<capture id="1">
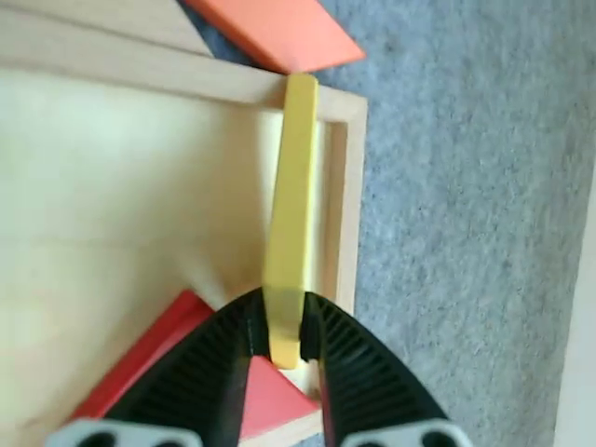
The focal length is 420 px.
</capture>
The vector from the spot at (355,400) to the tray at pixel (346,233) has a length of 71 millimeters.
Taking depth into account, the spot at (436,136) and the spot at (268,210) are 96 millimeters apart.
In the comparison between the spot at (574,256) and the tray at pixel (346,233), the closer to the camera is the tray at pixel (346,233).
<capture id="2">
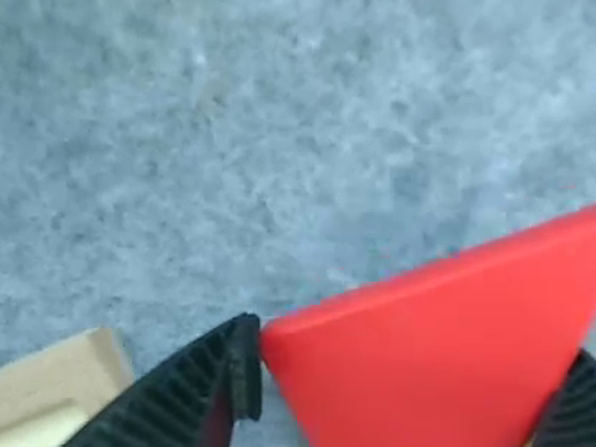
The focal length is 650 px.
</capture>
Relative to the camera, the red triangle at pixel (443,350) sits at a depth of 109 millimeters.
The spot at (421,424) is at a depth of 116 millimeters.
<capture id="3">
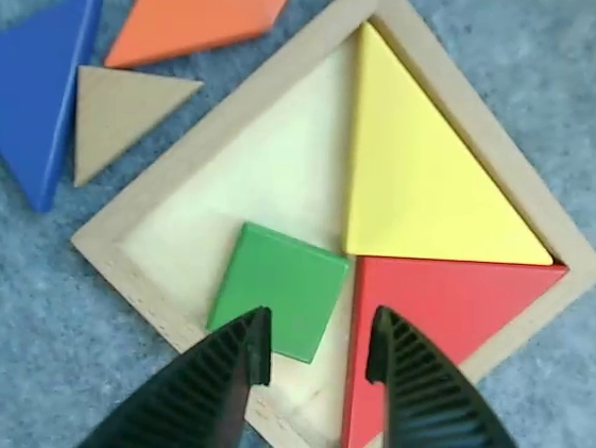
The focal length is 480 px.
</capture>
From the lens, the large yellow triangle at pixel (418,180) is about 146 millimeters away.
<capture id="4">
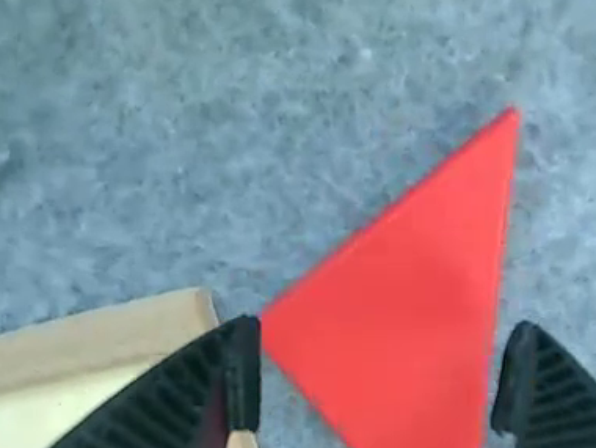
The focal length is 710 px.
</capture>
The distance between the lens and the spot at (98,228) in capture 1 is 99 millimeters.
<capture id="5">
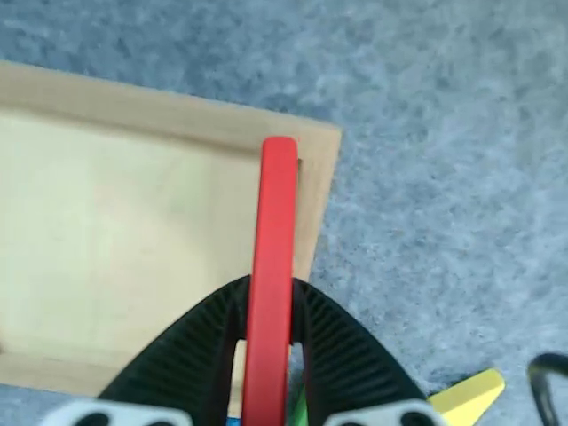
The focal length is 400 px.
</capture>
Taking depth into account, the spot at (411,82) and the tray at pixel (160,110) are 72 millimeters apart.
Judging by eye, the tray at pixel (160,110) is 112 millimeters from the camera.
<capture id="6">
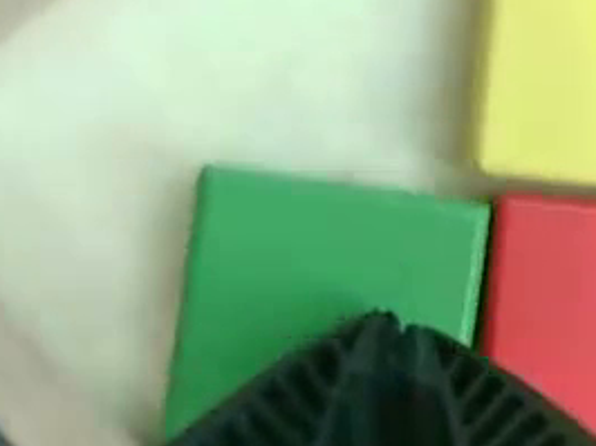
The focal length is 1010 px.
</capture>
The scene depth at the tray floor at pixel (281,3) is 124 millimeters.
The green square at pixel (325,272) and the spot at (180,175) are 21 millimeters apart.
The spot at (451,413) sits 104 millimeters from the camera.
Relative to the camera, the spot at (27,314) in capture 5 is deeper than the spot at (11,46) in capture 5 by 32 millimeters.
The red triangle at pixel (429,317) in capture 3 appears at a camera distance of 152 millimeters.
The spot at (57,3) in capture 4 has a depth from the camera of 148 millimeters.
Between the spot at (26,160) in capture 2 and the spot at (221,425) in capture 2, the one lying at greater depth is the spot at (26,160) in capture 2.
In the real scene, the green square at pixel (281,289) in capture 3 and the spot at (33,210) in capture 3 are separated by 74 millimeters, point to point.
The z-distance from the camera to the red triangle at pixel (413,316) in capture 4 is 143 millimeters.
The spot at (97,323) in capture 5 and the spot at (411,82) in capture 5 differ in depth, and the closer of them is the spot at (411,82) in capture 5.
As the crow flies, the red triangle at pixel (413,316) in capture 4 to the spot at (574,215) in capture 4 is 37 millimeters.
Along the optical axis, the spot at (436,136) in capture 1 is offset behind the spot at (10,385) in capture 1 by 95 millimeters.
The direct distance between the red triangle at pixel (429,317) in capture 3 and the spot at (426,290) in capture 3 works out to 9 millimeters.
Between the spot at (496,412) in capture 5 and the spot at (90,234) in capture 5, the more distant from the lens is the spot at (496,412) in capture 5.
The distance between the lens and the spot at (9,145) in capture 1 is 84 millimeters.
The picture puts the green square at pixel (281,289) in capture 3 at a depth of 145 millimeters.
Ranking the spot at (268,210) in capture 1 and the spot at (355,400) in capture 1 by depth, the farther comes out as the spot at (268,210) in capture 1.
